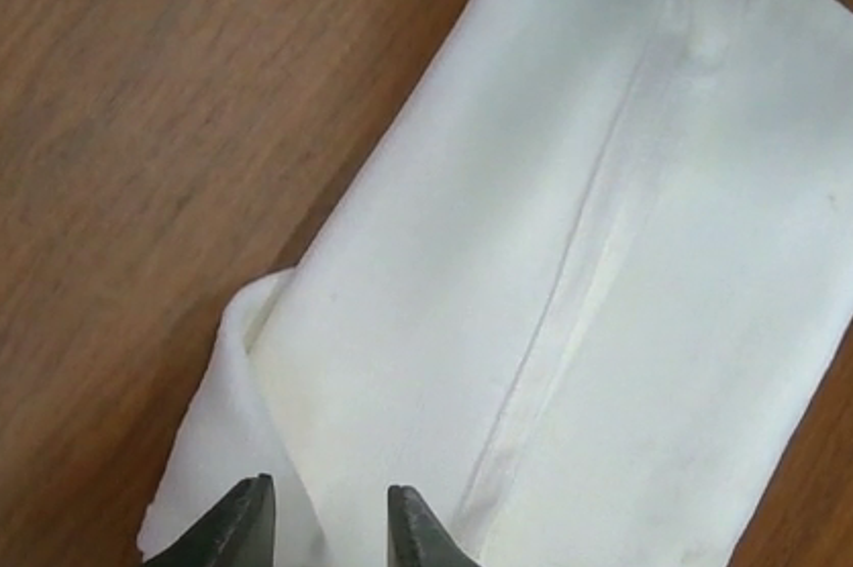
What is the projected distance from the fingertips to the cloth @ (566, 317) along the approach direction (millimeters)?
The along-axis distance from the fingertips to the cloth @ (566, 317) works out to 86 mm.

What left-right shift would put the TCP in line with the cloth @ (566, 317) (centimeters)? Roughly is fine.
Laterally, the cloth @ (566, 317) lies away from the gripper tips by 7 cm to the right.

